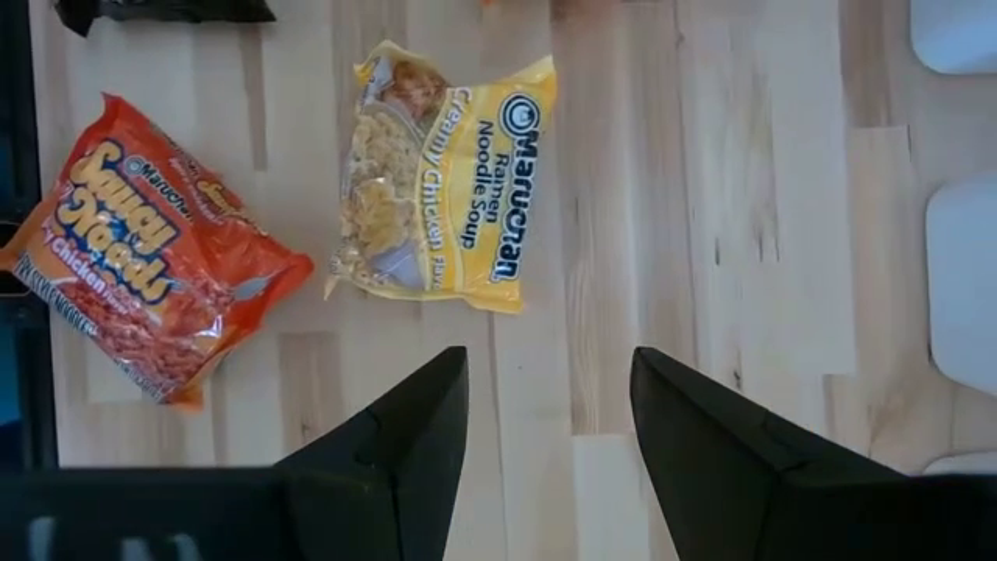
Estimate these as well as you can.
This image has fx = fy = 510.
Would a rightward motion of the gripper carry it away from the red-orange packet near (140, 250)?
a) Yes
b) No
a
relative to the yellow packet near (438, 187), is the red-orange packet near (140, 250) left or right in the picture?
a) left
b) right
a
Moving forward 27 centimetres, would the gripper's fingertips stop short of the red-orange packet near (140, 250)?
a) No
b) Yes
a
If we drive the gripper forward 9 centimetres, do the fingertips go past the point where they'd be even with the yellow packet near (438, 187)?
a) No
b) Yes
a
